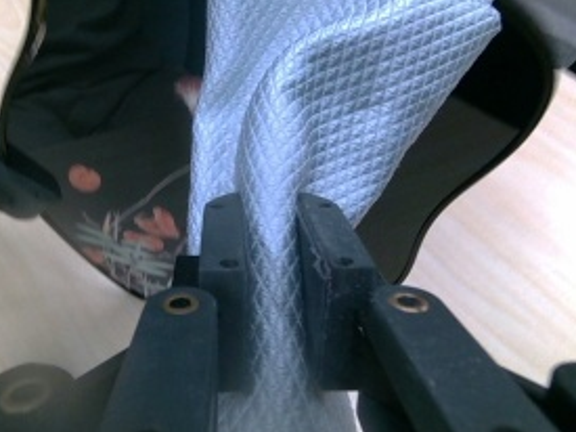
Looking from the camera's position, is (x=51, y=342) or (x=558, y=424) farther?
(x=51, y=342)

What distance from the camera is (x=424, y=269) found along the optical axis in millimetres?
323

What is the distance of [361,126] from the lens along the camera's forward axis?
103 mm

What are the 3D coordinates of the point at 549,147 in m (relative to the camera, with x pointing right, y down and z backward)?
(0.208, -0.055, -0.393)

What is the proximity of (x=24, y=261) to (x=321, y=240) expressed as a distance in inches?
10.78

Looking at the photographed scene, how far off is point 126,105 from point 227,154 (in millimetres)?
80

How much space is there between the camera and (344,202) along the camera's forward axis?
0.108 metres

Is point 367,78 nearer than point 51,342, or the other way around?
point 367,78

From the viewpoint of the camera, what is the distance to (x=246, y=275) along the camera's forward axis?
3.02 inches

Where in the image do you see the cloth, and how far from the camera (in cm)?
(319, 70), 9.7 cm

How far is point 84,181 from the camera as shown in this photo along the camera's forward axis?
19.7 centimetres

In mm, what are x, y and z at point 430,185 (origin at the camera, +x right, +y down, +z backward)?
(52, -12, -178)

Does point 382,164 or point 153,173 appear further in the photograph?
point 153,173

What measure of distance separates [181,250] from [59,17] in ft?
0.421

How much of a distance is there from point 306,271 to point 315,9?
0.189 ft

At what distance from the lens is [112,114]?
16.8 cm

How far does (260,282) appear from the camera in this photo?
3.44 inches

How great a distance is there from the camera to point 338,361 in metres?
0.078
